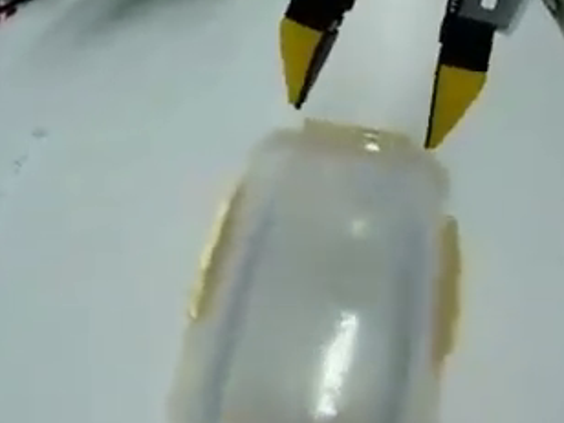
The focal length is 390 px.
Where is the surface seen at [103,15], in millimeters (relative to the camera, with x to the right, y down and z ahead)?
(-264, -302, 484)

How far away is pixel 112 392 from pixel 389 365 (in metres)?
0.17

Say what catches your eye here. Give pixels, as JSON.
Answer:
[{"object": "clear container", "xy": [321, 330]}]

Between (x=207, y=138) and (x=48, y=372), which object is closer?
(x=48, y=372)

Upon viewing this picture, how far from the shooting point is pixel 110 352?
0.724ft

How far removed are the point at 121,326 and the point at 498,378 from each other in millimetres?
243

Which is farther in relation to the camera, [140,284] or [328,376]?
[140,284]

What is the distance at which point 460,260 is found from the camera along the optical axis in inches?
9.50

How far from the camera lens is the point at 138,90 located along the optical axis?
361mm

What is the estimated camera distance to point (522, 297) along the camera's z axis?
22.4cm

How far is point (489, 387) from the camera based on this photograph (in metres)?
0.19

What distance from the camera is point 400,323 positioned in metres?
0.22

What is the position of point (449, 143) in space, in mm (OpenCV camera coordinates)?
(137, -60, 300)

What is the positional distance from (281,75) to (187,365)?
26.6 centimetres

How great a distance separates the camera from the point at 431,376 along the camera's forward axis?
20.1 centimetres

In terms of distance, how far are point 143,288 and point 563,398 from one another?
0.29m

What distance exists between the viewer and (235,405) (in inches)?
7.88

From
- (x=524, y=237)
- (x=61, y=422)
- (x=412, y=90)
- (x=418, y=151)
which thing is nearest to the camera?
(x=61, y=422)
